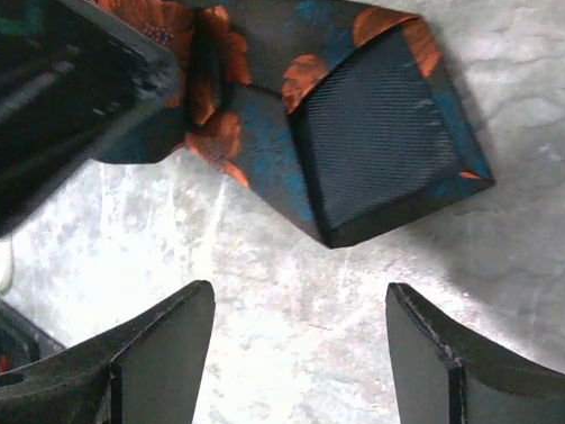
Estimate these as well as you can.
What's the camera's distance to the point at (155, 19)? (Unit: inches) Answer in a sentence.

In camera coordinates, the point at (155, 19) has a depth of 7.7 inches.

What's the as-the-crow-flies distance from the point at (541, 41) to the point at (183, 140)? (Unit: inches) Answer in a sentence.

A string stretched from the point at (541, 41) to the point at (183, 140) would measure 6.0 inches.

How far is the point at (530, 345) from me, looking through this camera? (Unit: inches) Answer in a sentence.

Looking through the camera, the point at (530, 345) is about 5.4 inches away.

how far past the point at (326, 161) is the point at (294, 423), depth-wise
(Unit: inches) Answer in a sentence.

The additional distance from the camera to the point at (294, 423), beyond the point at (326, 161), is 2.0 inches.

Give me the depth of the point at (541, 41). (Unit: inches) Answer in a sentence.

Seen from the camera, the point at (541, 41) lies at a depth of 5.0 inches.

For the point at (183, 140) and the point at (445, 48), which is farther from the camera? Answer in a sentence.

Given the point at (183, 140) and the point at (445, 48), the farther one from the lens is the point at (183, 140).

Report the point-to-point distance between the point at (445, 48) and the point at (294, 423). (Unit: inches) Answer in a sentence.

The 3D distance between the point at (445, 48) and the point at (294, 423) comes to 6.6 inches.

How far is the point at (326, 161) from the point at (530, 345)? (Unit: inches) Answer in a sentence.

From the point at (326, 161) to the point at (530, 345) it is 3.4 inches.

